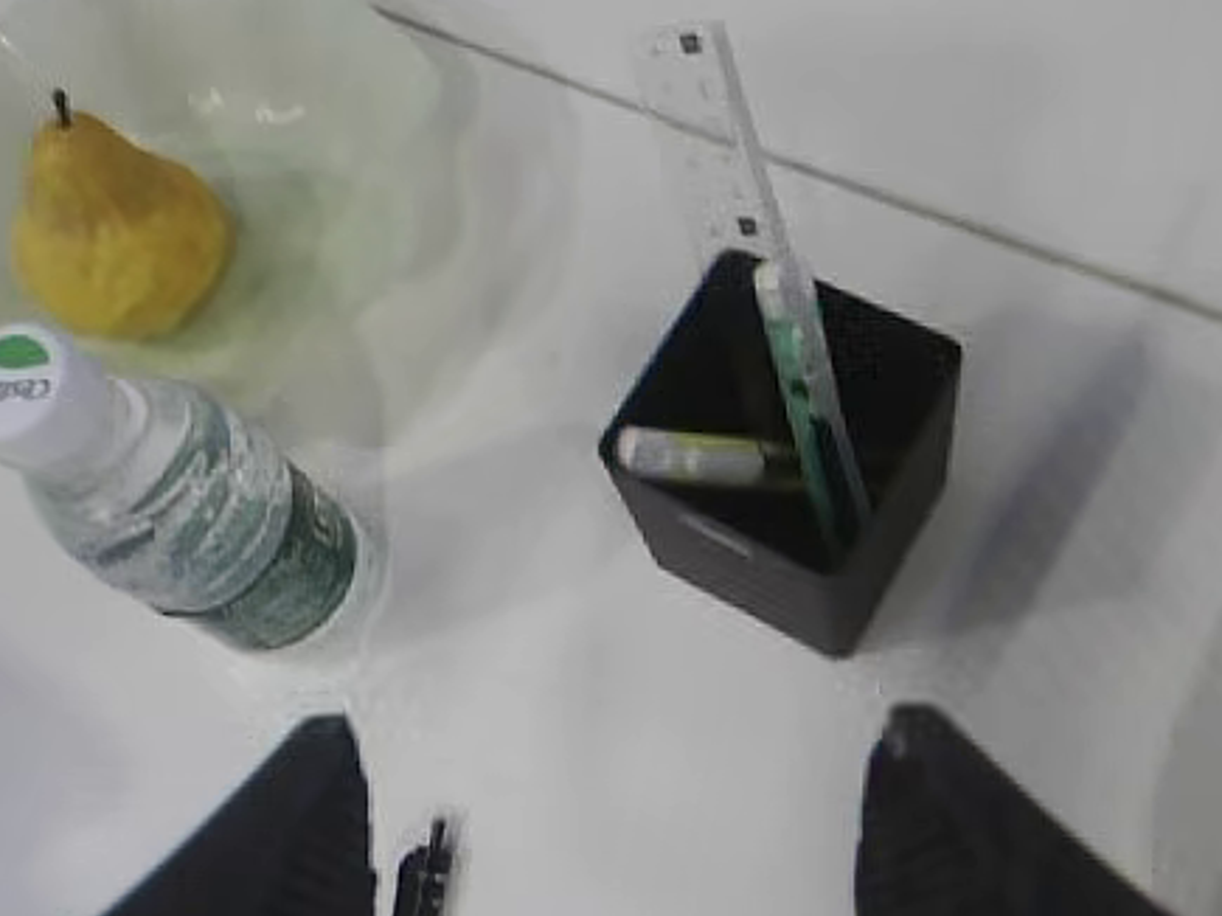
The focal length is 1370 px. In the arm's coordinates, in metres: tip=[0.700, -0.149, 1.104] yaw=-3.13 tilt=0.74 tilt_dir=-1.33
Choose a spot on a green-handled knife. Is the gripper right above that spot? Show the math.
Green-handled knife: pixel (802, 403)
Going straight down, the gripper lands at: (795, 831)
Gap right in the picture ≈ 0.011 m
Gap up in the picture ≈ 0.116 m
Picture right, in the arm's axes = (cos(yaw), sin(yaw)) = (cos(-3.13), sin(-3.13)) = (-1.000, -0.012)
Picture up, in the arm's axes = (-sin(yaw), cos(yaw)) = (0.012, -1.000)
Move = gap right · picture right + gap up · picture up = 0.011 · (-1.000, -0.012) + 0.116 · (0.012, -1.000) = (-0.010, -0.116) m
New position = tip + move = (0.700, -0.149) + (-0.010, -0.116) = (0.690, -0.265) m
Distance to move = √((-0.010)² + (-0.116)²) = 0.116 m
Lined up (within 0.02 m)? 0.116 ≥ 0.02, so no
